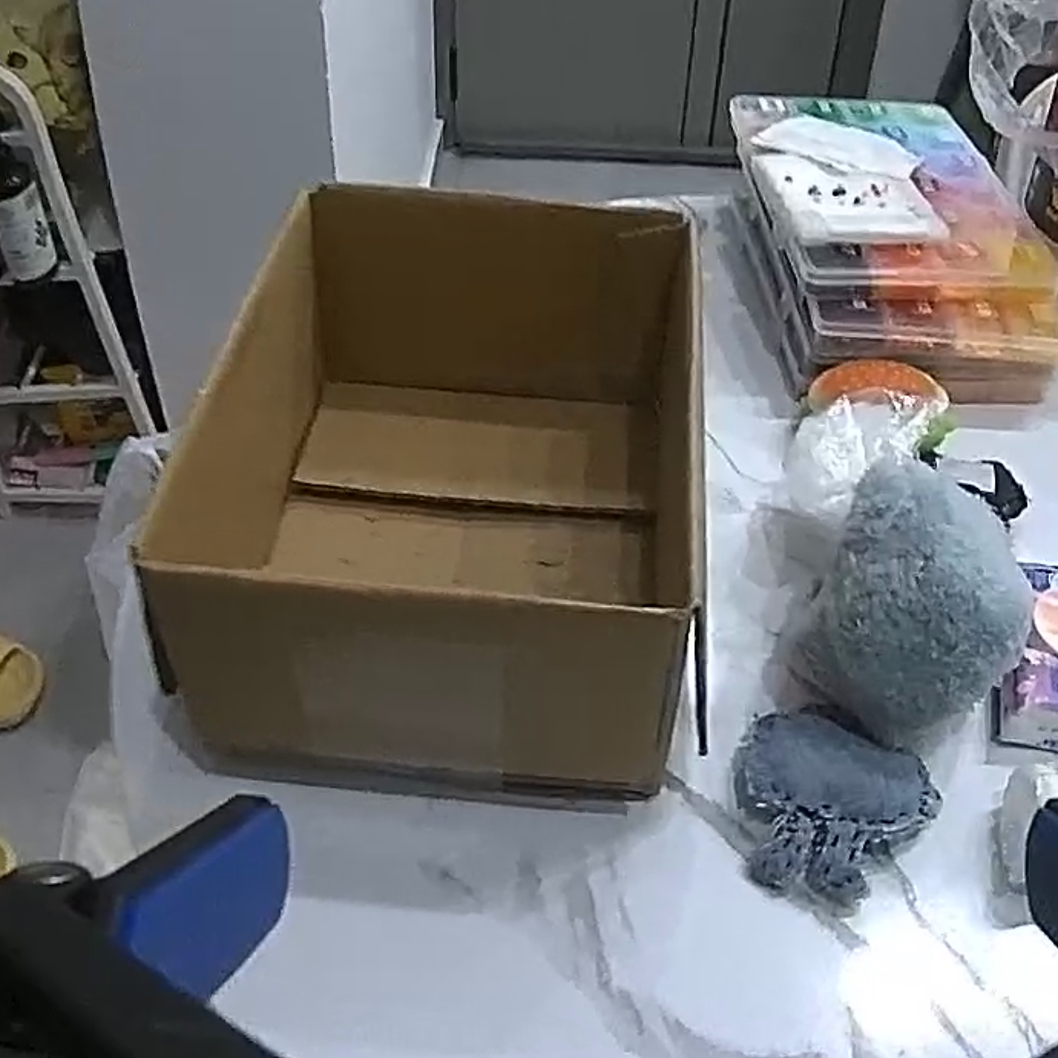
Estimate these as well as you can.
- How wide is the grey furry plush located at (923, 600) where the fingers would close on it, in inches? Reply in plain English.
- Best guess: 2.6 inches.
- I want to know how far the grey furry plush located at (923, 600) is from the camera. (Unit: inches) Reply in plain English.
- The depth is 13.4 inches.
